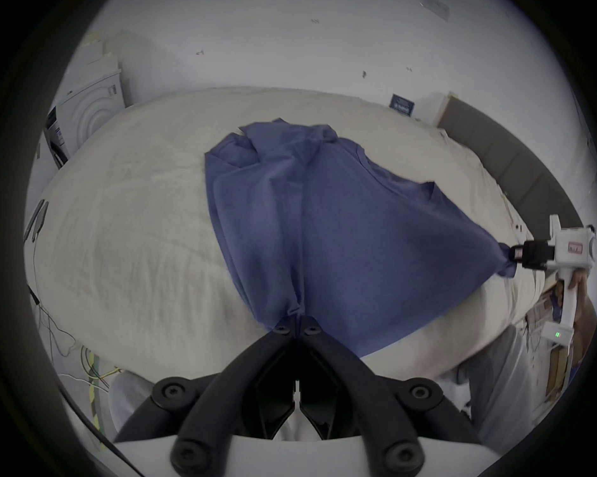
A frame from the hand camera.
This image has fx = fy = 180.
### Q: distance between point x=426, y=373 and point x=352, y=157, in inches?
approx 12.2 inches

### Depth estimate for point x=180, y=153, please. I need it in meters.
Close to 0.253 meters.

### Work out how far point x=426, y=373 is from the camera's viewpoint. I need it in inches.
4.6 inches or so.

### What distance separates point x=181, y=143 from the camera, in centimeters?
Point x=181, y=143 sits about 27.3 centimeters away.

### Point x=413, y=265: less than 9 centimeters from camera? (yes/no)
no

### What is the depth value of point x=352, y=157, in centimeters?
I'd say 26.3 centimeters.

